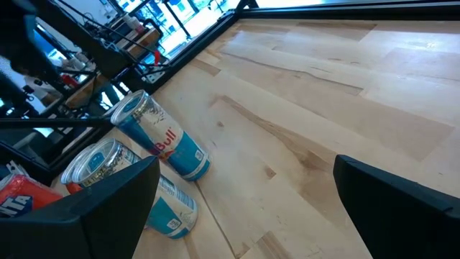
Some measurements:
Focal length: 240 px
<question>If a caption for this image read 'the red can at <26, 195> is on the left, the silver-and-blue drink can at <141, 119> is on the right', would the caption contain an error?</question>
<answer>No.</answer>
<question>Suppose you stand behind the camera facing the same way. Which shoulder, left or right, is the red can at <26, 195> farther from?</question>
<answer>Right.</answer>
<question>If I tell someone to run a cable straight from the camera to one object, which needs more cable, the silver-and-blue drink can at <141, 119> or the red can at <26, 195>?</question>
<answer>The red can.</answer>
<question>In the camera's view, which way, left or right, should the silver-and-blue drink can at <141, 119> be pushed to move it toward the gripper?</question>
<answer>Right.</answer>
